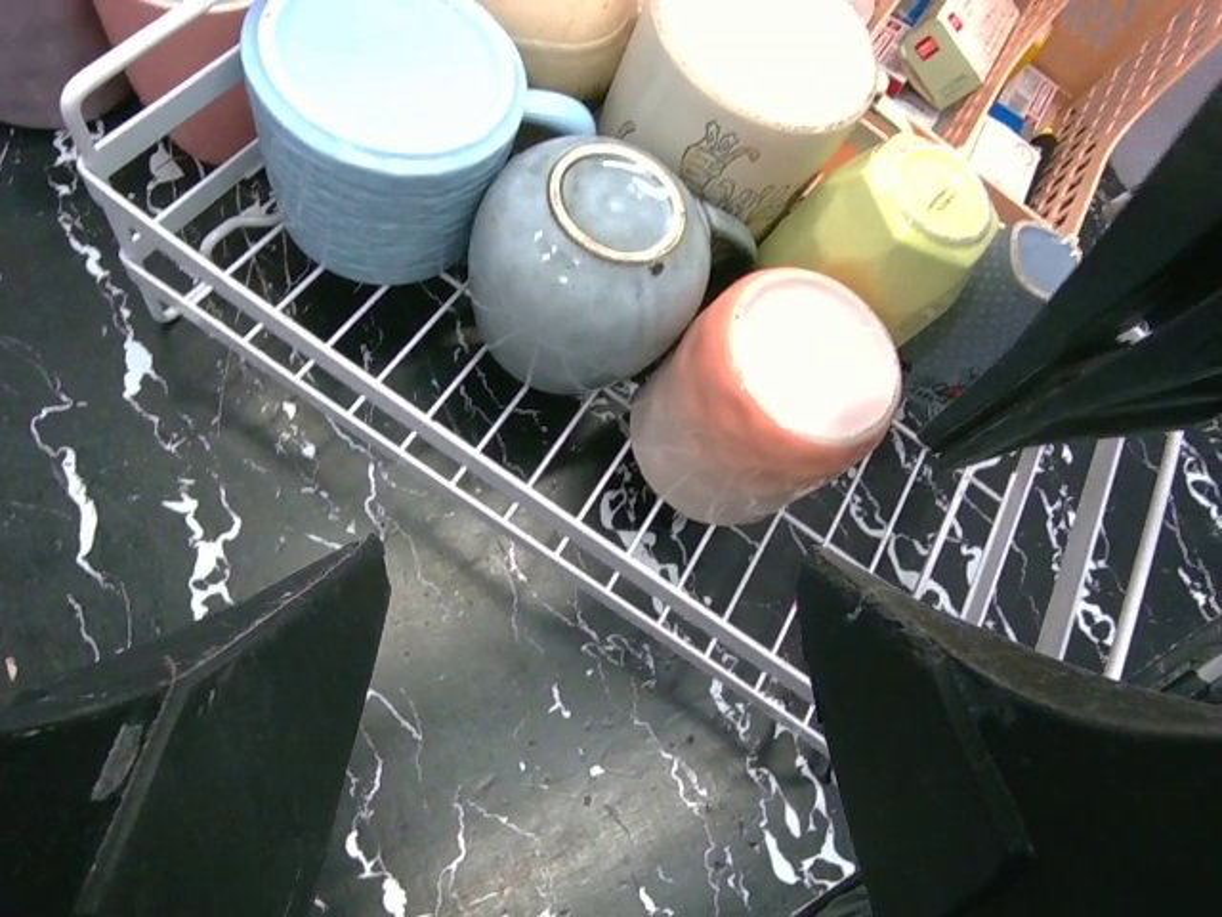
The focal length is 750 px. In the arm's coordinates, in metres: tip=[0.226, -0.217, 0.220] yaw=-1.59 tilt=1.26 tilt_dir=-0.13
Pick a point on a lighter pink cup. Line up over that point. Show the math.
Lighter pink cup: pixel (218, 132)
Going straight down, the gripper lands at: (451, 664)
Offset right in the picture: about -0.133 m
Offset up in the picture: about 0.233 m
Picture right, in the arm's axes = (cos(yaw), sin(yaw)) = (cos(-1.59), sin(-1.59)) = (-0.019, -1.000)
Picture up, in the arm's axes = (-sin(yaw), cos(yaw)) = (1.000, -0.019)
Move = offset right * picture right + offset up * picture up = -0.133 * (-0.019, -1.000) + 0.233 * (1.000, -0.019) = (0.236, 0.129) m
New position = tip + move = (0.226, -0.217) + (0.236, 0.129) = (0.462, -0.088) m
Length of the move = sqrt(0.236^2 + 0.129^2) = 0.269 m
Already lined up (within 0.02 m)? 0.269 >= 0.02, so no
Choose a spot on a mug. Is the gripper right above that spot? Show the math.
Mug: pixel (774, 396)
Going straight down, the gripper lands at: (451, 664)
Offset right in the picture: about 0.088 m
Offset up in the picture: about 0.082 m
Picture right, in the arm's axes = (cos(yaw), sin(yaw)) = (cos(-1.59), sin(-1.59)) = (-0.019, -1.000)
Picture up, in the arm's axes = (-sin(yaw), cos(yaw)) = (1.000, -0.019)
Move = offset right * picture right + offset up * picture up = 0.088 * (-0.019, -1.000) + 0.082 * (1.000, -0.019) = (0.080, -0.090) m
New position = tip + move = (0.226, -0.217) + (0.080, -0.090) = (0.306, -0.307) m
Length of the move = sqrt(0.080^2 + (-0.090)^2) = 0.120 m
Lined up (within 0.02 m)? 0.120 >= 0.02, so no
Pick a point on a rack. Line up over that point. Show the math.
Rack: pixel (388, 362)
Going straight down, the gripper lands at: (451, 664)
Offset right in the picture: about -0.043 m
Offset up in the picture: about 0.143 m
Picture right, in the arm's axes = (cos(yaw), sin(yaw)) = (cos(-1.59), sin(-1.59)) = (-0.019, -1.000)
Picture up, in the arm's axes = (-sin(yaw), cos(yaw)) = (1.000, -0.019)
Move = offset right * picture right + offset up * picture up = -0.043 * (-0.019, -1.000) + 0.143 * (1.000, -0.019) = (0.144, 0.040) m
New position = tip + move = (0.226, -0.217) + (0.144, 0.040) = (0.370, -0.177) m
Length of the move = sqrt(0.144^2 + 0.040^2) = 0.149 m
Already lined up (within 0.02 m)? 0.149 >= 0.02, so no
